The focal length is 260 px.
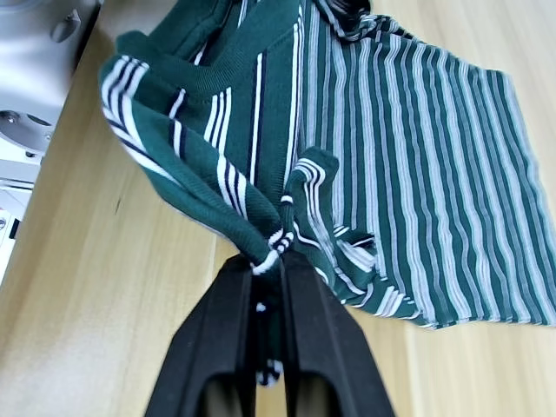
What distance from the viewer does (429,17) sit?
34.3cm

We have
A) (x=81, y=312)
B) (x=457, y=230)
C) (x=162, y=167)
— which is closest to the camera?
(x=162, y=167)

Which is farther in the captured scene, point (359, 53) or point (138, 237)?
point (359, 53)

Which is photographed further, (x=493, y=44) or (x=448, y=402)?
(x=493, y=44)

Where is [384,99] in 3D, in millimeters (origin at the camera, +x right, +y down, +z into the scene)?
(109, -126, 269)

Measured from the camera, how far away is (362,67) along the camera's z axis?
27.5cm

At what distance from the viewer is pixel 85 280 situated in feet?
0.54

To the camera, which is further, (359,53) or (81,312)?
(359,53)

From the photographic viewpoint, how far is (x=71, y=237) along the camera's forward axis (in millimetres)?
170

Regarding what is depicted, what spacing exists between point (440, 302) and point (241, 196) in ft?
0.65

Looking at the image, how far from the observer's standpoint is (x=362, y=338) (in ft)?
0.20

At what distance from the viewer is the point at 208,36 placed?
0.558 ft

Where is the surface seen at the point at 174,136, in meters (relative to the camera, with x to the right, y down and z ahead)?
(-0.036, -0.030, 0.093)

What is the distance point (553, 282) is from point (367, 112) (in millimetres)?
238

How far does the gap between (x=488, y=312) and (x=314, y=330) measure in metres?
0.24

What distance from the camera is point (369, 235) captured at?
212 mm

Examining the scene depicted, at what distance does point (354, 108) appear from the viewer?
0.25 m

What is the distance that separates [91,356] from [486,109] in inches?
17.32

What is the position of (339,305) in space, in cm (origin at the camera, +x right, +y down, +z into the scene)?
(1.6, 2.1, 6.8)

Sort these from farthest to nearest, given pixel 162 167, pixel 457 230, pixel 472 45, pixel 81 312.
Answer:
pixel 472 45, pixel 457 230, pixel 81 312, pixel 162 167

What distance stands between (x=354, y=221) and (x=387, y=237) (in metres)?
0.03

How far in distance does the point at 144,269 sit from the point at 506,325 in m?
0.30

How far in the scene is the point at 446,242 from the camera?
0.23 meters
